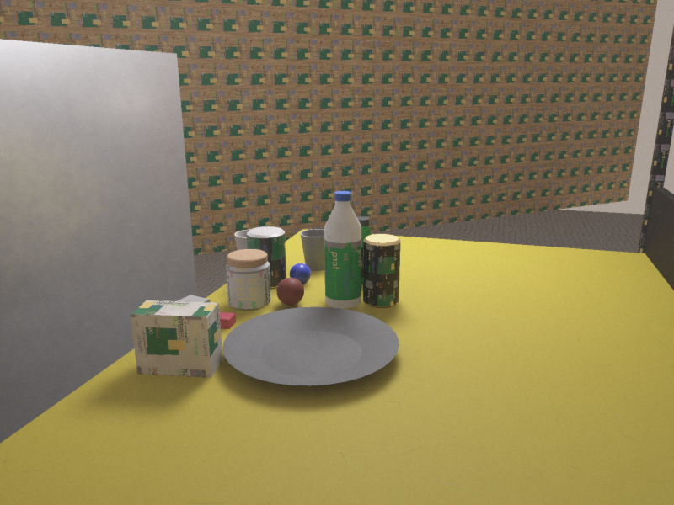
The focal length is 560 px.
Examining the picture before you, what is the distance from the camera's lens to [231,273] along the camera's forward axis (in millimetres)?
975

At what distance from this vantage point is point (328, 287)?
1002mm

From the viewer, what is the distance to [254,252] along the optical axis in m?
1.00

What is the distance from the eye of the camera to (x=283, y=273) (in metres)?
1.10

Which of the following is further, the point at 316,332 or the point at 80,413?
the point at 316,332

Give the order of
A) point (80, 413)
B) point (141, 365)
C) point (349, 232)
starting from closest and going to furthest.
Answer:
point (80, 413)
point (141, 365)
point (349, 232)

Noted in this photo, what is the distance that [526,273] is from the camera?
1.17m

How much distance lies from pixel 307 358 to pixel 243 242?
15.79 inches

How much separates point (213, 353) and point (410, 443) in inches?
11.87

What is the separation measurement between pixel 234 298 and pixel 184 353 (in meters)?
0.23

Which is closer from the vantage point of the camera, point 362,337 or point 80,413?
point 80,413

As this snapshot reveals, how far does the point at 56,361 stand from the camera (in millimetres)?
1184

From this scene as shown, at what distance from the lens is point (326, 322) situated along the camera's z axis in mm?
918

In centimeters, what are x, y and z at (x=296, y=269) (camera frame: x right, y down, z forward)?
(-8.0, 3.4, 109.9)

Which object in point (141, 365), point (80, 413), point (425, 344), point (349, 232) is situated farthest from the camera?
point (349, 232)

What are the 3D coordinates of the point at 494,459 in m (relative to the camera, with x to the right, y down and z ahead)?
(0.169, 0.222, 0.599)

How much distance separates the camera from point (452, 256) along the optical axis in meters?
1.30

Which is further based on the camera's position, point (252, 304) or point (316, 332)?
point (252, 304)

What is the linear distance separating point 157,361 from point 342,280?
13.80 inches

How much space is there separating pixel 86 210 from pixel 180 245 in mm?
397

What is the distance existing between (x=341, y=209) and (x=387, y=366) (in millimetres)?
299

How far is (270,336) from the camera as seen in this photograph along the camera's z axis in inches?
34.55

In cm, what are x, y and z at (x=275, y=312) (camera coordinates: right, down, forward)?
(-10.1, 10.0, 92.9)
